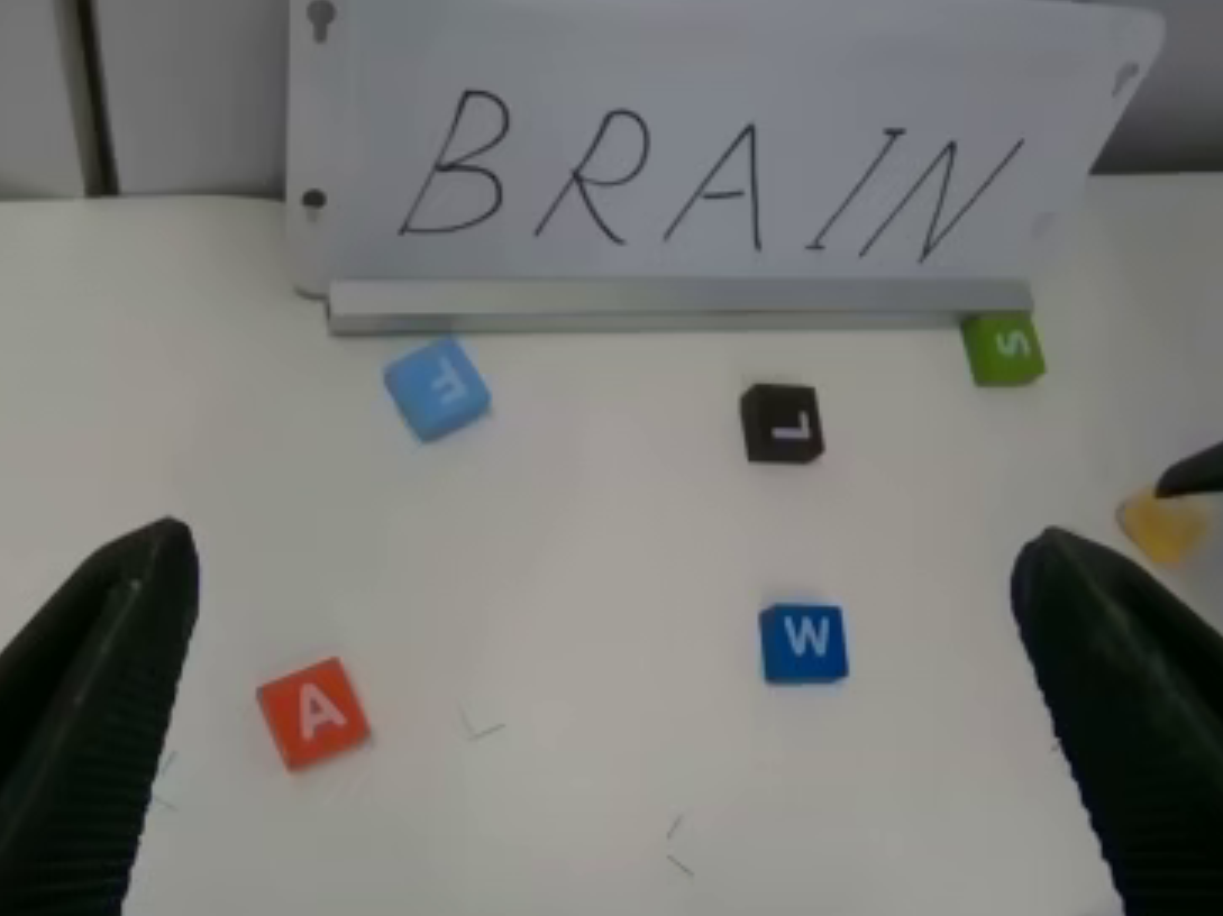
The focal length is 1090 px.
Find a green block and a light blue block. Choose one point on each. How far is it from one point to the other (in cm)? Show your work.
Green block: pixel (998, 335), depth ≈ 49.9 cm
Light blue block: pixel (439, 388), depth ≈ 41.7 cm
Offset across the image ≈ 25.6 cm
Depth offset = 49.9 - 41.7 = 8.2 cm
Straight-line distance = sqrt(offset across the image^2 + depth offset^2) = sqrt(25.6^2 + 8.2^2) = 26.9 cm
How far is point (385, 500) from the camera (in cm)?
41.6
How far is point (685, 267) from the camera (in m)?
0.456
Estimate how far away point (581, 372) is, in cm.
45.4
